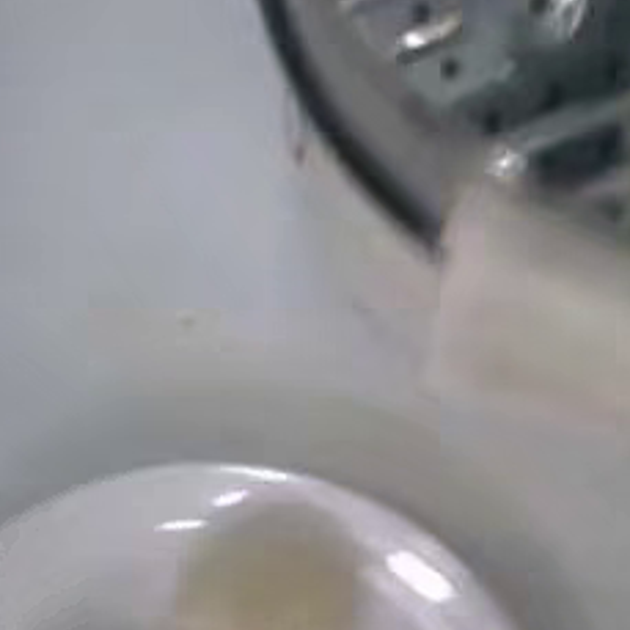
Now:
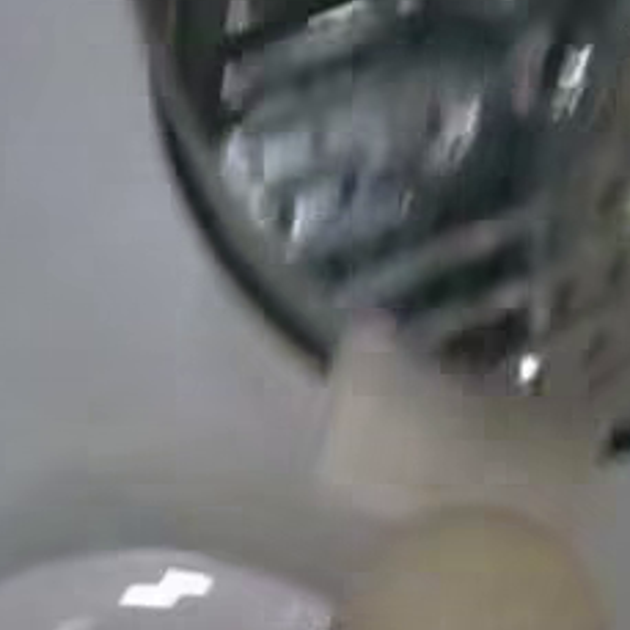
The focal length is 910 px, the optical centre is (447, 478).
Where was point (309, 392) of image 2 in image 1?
[392, 307]
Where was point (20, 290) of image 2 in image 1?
[100, 201]
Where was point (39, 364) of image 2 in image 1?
[119, 276]
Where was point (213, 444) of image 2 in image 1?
[294, 359]
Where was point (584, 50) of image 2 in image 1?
out of view
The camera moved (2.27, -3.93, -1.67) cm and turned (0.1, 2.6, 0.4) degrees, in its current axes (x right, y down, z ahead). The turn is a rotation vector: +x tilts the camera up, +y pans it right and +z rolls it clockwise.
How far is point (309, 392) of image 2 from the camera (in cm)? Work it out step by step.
Match in image 1: (392, 307)
Lens distortion: small
With the camera's turn undone = (392, 307) rotated by (-0.1, -2.6, -0.4) degrees = (349, 309)
Shift in y = 309 - 392 = -83 px
Pixels from centre = 309 - 478 = -169 px
Depth = (focal length * move down - pixels from centre * move ahead) / shift = (910 * (-3.93) - (-169) * (-1.67)) / (-83) = (-3576.3 - 282.23) / (-83) = -3858.53 / (-83) = 46.5 cm
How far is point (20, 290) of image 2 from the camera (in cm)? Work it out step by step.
Match in image 1: (100, 201)
Lens distortion: small
With the camera's turn undone = (100, 201) rotated by (-0.1, -2.6, -0.4) degrees = (50, 200)
Shift in y = 200 - 290 = -90 px
Pixels from centre = 200 - 478 = -278 px
Depth = (focal length * move down - pixels from centre * move ahead) / shift = (910 * (-3.93) - (-278) * (-1.67)) / (-90) = (-3576.3 - 464.26) / (-90) = -4040.56 / (-90) = 44.9 cm
